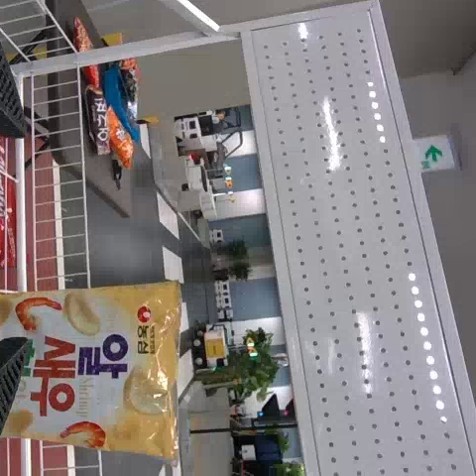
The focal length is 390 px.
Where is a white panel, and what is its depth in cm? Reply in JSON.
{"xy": [347, 258], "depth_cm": 47.2}
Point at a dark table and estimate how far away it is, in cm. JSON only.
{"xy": [110, 193], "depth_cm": 158.3}
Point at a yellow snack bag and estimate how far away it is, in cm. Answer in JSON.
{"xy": [89, 372], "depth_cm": 40.7}
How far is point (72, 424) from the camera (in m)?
0.40
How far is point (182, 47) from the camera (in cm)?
55.7
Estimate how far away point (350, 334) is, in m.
0.46
